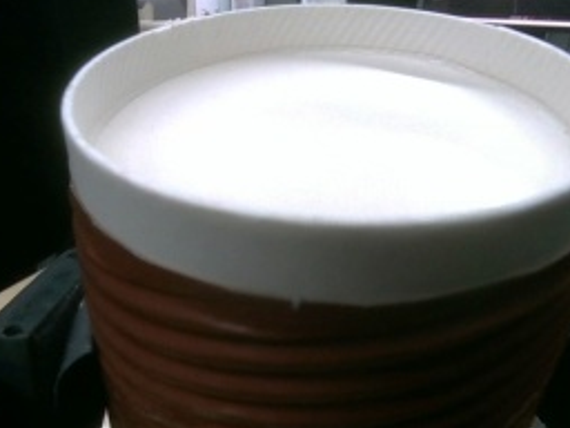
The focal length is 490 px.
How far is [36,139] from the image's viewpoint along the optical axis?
1.158 meters

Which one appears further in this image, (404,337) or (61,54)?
(61,54)

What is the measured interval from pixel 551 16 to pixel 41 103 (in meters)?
1.670

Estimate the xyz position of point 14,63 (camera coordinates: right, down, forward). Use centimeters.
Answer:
(-60.7, -33.7, 106.2)

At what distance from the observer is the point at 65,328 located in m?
0.071

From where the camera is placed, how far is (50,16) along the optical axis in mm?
1087

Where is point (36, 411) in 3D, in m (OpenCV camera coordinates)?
(-0.035, 0.028, 0.065)

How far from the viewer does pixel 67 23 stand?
111.5 cm

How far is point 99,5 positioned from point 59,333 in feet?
4.196

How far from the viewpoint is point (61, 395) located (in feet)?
0.220

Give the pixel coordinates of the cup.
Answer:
(344,277)

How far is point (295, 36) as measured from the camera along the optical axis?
0.097m

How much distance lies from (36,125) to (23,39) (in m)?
0.198

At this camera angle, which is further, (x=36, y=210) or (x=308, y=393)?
(x=36, y=210)

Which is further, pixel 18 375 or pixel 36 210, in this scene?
pixel 36 210

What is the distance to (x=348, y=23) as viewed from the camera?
0.097 m

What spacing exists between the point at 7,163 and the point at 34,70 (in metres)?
0.227

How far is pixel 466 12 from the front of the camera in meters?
1.838
